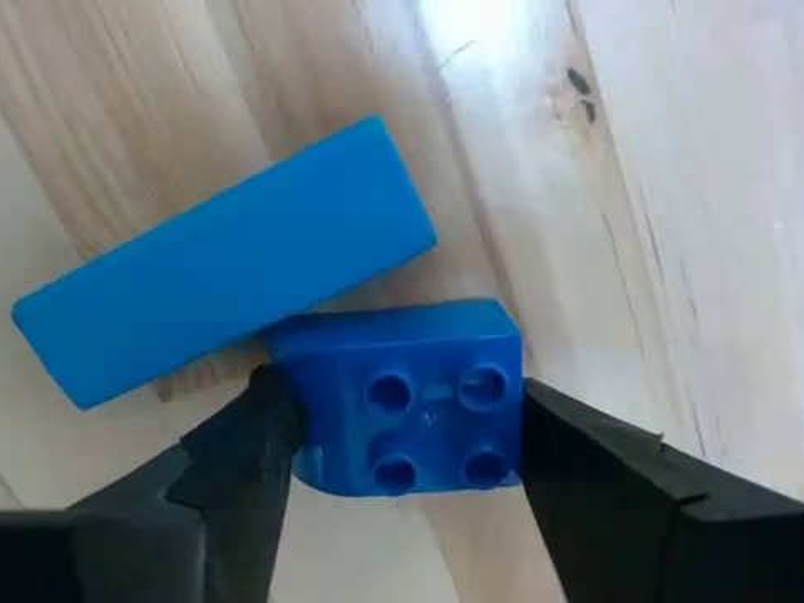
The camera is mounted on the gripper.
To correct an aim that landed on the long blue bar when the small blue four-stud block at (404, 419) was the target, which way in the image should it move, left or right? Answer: right
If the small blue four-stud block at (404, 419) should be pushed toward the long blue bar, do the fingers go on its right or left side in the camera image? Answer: right
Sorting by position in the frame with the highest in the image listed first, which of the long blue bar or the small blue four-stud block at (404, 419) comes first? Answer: the long blue bar
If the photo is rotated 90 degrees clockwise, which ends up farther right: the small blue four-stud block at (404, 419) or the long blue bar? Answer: the long blue bar
